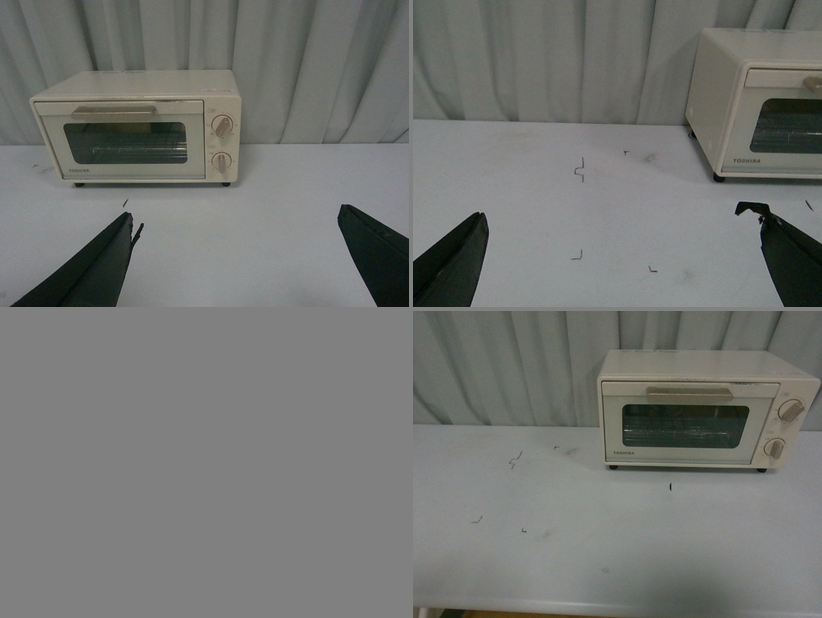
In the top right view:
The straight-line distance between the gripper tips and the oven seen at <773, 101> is 17 in.
